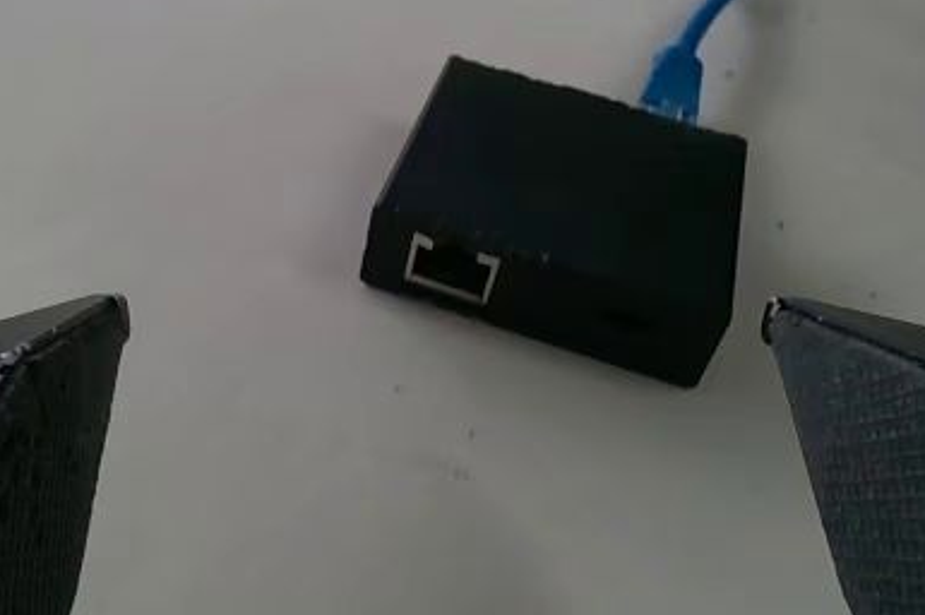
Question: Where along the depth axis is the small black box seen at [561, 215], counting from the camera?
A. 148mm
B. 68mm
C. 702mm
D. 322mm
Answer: A

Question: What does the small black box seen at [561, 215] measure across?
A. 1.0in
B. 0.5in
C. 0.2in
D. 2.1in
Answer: D

